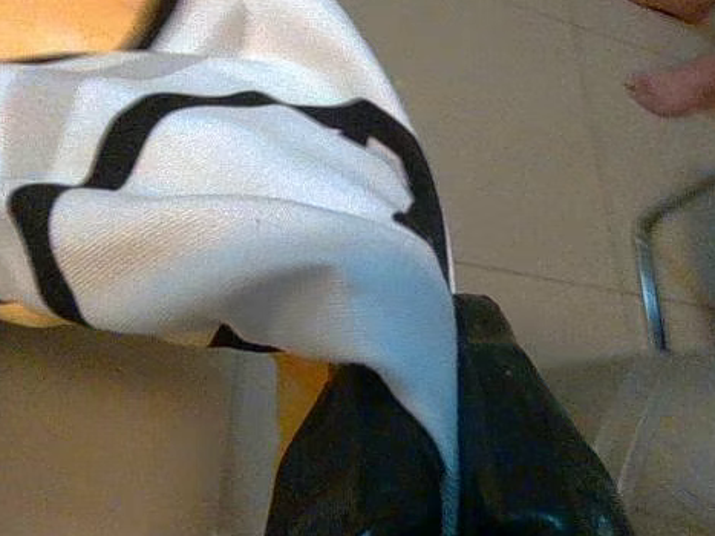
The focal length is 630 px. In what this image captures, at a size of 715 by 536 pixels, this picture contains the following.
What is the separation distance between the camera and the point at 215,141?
0.271 ft

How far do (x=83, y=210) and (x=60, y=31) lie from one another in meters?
0.071

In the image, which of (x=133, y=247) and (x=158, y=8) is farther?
(x=158, y=8)

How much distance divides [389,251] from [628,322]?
88.7 cm

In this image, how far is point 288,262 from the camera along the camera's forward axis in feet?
0.215

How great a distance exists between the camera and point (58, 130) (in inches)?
3.73

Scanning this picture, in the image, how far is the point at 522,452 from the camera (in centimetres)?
6.2

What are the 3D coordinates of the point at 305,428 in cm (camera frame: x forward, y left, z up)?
(6.9, 0.6, -1.8)

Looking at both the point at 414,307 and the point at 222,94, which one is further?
the point at 222,94

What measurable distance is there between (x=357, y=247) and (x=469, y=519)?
0.096 feet

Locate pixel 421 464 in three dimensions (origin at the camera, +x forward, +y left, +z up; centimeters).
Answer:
(6.2, -0.6, -2.0)

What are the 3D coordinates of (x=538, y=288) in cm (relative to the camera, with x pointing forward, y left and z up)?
(83.8, -24.4, -2.8)

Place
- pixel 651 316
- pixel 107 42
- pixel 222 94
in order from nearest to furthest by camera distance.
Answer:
1. pixel 222 94
2. pixel 107 42
3. pixel 651 316

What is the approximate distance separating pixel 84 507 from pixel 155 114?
1.839 feet

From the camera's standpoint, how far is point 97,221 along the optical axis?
76 millimetres

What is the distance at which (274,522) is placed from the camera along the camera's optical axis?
66 millimetres

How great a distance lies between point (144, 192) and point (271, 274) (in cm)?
2.6

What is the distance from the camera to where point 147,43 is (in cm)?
12.7

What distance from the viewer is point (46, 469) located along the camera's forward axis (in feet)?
1.824

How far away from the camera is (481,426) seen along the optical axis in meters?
0.063

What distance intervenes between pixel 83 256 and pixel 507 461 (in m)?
0.054

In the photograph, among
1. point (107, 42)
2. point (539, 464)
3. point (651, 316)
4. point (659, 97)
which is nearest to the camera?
point (539, 464)

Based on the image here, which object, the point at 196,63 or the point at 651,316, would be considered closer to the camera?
the point at 196,63
